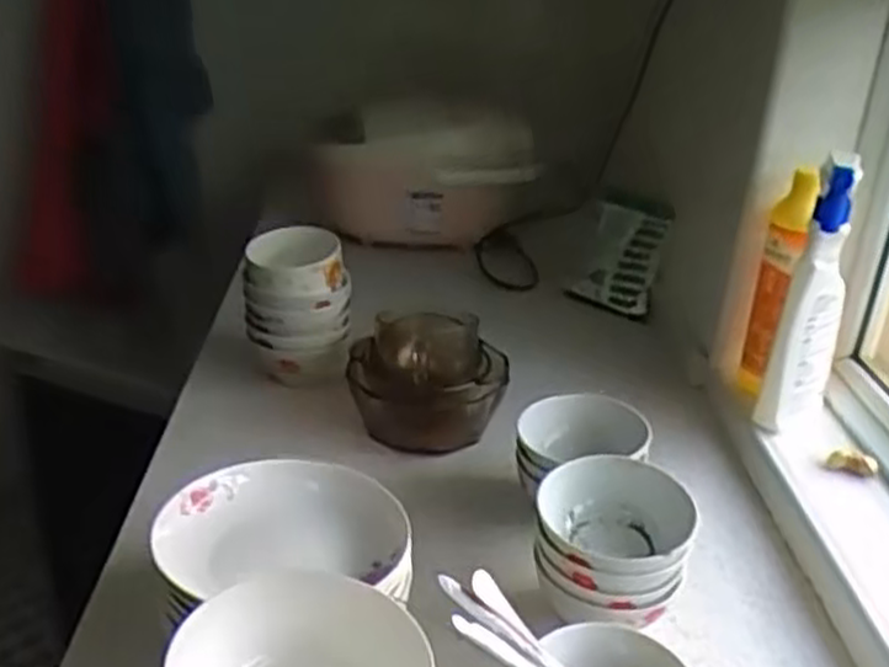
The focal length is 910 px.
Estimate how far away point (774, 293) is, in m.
0.905
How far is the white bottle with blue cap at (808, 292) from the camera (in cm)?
86.2
